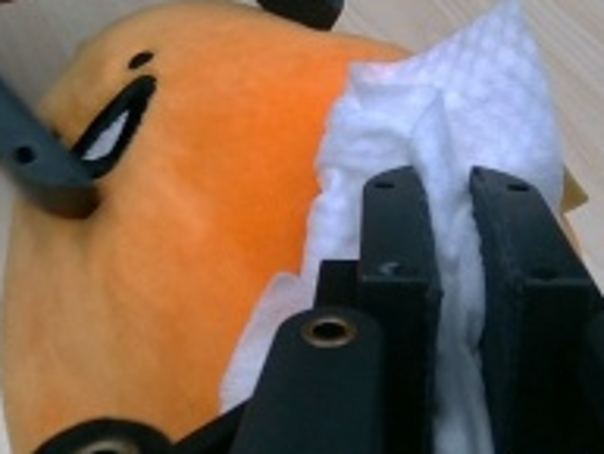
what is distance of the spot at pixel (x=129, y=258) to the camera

11 cm.

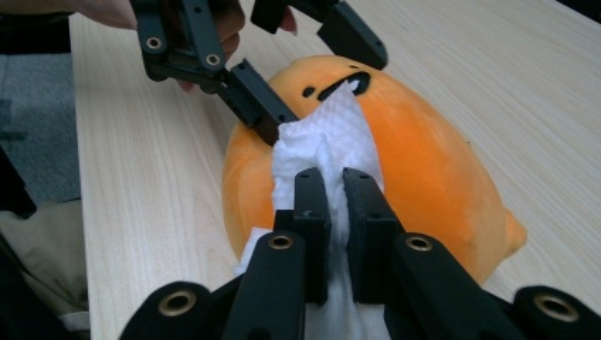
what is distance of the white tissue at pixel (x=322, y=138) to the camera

10 cm.

